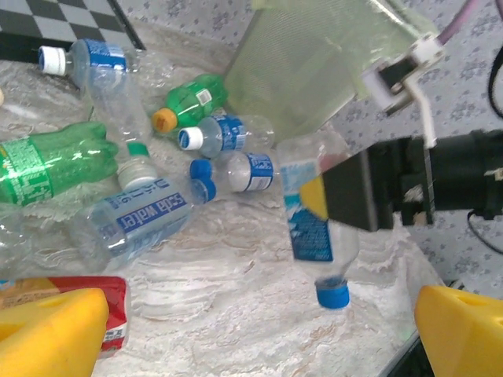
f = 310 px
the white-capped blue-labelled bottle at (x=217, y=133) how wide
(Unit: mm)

approx. 51 mm

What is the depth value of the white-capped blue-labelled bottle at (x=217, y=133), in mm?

approx. 427 mm

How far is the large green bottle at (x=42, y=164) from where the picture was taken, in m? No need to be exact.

approx. 0.26 m

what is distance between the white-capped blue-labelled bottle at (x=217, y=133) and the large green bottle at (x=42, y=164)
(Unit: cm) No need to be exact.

approx. 22 cm

